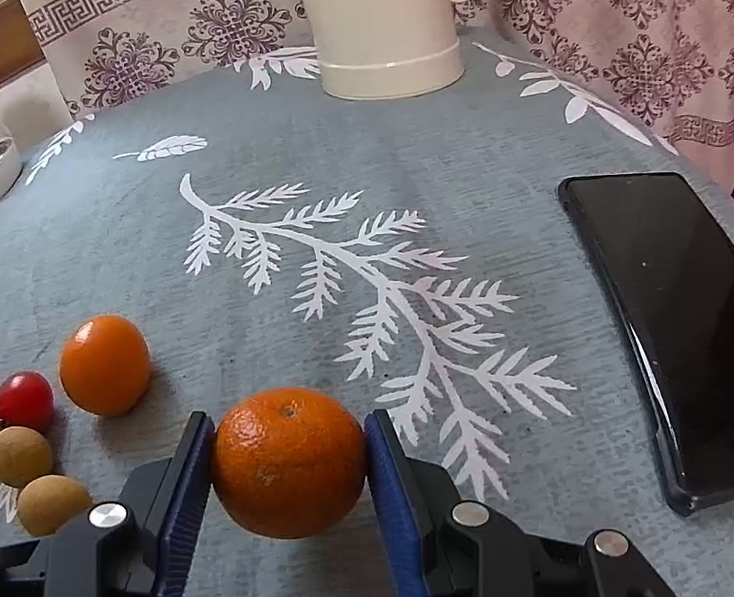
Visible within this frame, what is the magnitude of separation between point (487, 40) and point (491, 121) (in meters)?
0.20

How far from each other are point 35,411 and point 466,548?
177 mm

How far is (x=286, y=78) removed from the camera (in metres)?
0.43

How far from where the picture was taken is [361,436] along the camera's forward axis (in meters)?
0.12

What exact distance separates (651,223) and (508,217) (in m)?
0.07

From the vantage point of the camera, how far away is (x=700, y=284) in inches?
6.35

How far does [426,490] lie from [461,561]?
1.9cm

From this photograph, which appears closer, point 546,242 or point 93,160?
point 546,242

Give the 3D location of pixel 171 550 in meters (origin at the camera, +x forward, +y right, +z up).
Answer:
(0.071, -0.033, -0.045)

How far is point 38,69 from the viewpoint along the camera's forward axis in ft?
1.67

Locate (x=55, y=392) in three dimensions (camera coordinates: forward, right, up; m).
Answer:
(0.185, -0.142, -0.045)

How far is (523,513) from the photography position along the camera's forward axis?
0.405ft

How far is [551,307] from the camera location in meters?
0.18

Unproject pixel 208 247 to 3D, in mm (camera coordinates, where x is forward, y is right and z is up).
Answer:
(241, -82, 27)

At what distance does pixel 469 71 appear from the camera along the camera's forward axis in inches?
14.23

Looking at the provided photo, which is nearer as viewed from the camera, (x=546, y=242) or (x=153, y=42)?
(x=546, y=242)

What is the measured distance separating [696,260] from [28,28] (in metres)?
0.75

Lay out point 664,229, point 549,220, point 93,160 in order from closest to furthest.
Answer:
point 664,229 < point 549,220 < point 93,160

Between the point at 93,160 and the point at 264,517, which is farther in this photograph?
the point at 93,160

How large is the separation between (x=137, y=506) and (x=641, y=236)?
0.21 metres

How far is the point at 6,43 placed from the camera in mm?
464

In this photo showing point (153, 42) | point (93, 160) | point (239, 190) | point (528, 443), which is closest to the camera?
point (528, 443)

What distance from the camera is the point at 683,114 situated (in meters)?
0.61
